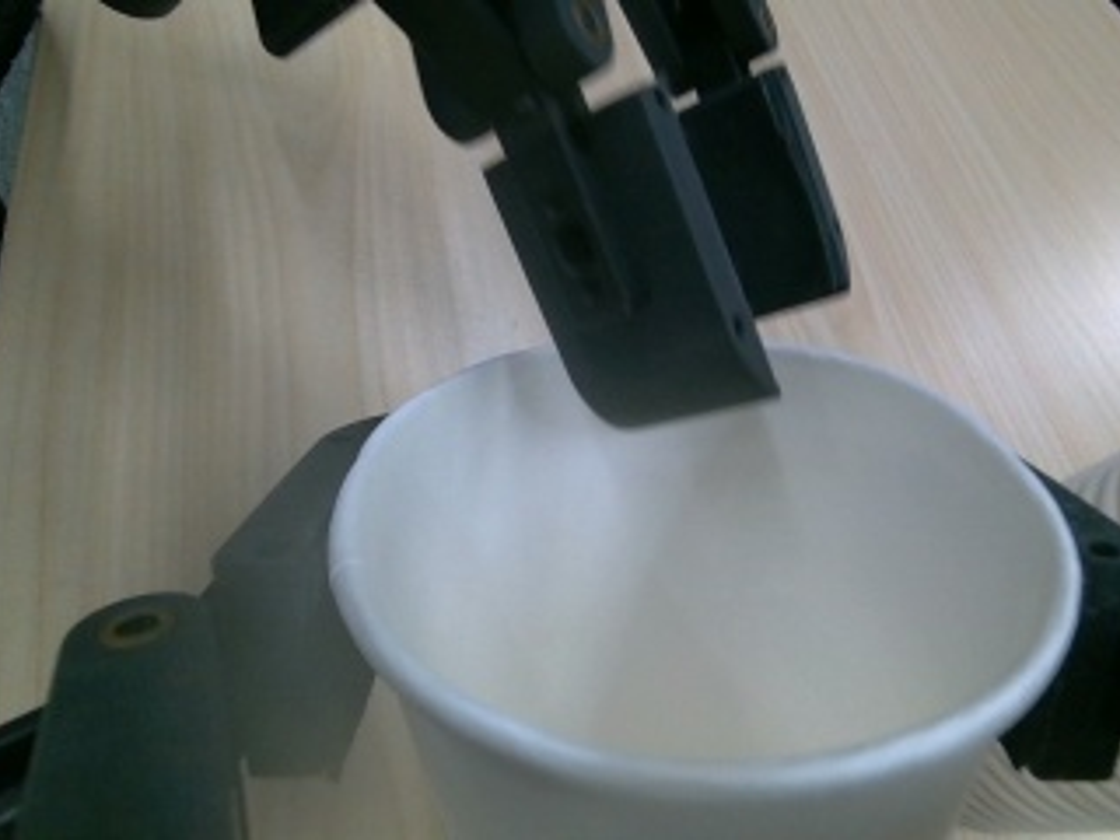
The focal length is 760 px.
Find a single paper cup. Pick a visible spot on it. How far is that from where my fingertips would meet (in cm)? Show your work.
Where the fingertips would meet: at (643, 463), depth: about 11.2 cm
Single paper cup: at (719, 593), depth: about 9.5 cm
Forward = object depth - fingertip depth = 9.5 - 11.2 = -1.7 cm
Right of the fingertips: about 0.8 cm
Down from the fingertips: about 1.5 cm
Total distance = sqrt(forward^2 + right^2 + down^2) = sqrt((-1.7)^2 + 0.8^2 + 1.5^2) = 2.4 cm
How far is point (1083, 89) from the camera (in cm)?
43.3
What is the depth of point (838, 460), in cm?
8.7
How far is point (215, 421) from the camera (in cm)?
18.0
